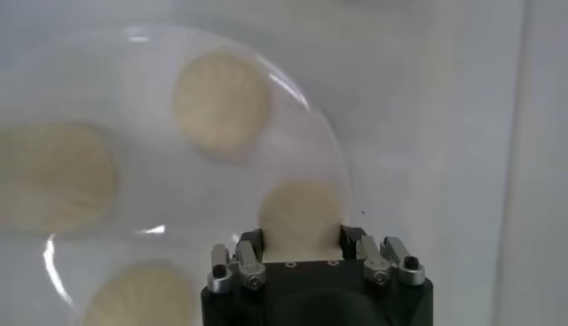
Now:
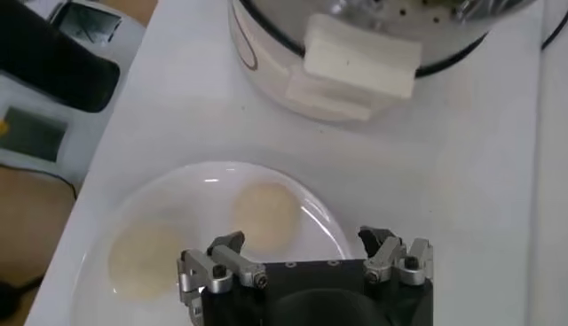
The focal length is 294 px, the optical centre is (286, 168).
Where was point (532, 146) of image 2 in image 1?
[522, 23]
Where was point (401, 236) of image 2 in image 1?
[391, 127]
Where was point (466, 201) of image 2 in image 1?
[457, 86]
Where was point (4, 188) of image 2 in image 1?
out of view
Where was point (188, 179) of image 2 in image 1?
[104, 51]
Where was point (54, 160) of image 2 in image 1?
out of view
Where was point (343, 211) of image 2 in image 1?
[323, 99]
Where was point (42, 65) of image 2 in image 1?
out of view
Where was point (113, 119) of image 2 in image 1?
out of view
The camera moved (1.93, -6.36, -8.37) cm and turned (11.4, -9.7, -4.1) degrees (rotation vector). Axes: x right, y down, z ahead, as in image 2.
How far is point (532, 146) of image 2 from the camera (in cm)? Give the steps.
Match in image 1: (522, 23)
Lens distortion: small
With the camera's turn undone = (522, 23) rotated by (-11.4, 9.7, 4.1) degrees = (603, 92)
Shift in x = 603 - 532 = 71 px
Pixels from centre = 603 - 286 = 317 px
Depth = (focal length × move right - pixels from centre × move ahead) / shift = (294 × 1.93 - 317 × (-8.37)) / 71 = (567.42 - (-2653.29)) / 71 = 3220.71 / 71 = 45.4 cm
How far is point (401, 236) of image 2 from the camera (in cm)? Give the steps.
Match in image 1: (391, 127)
Lens distortion: small
With the camera's turn undone = (391, 127) rotated by (-11.4, 9.7, 4.1) degrees = (451, 195)
Shift in x = 451 - 401 = 50 px
Pixels from centre = 451 - 286 = 165 px
Depth = (focal length × move right - pixels from centre × move ahead) / shift = (294 × 1.93 - 165 × (-8.37)) / 50 = (567.42 - (-1381.05)) / 50 = 1948.47 / 50 = 39.0 cm
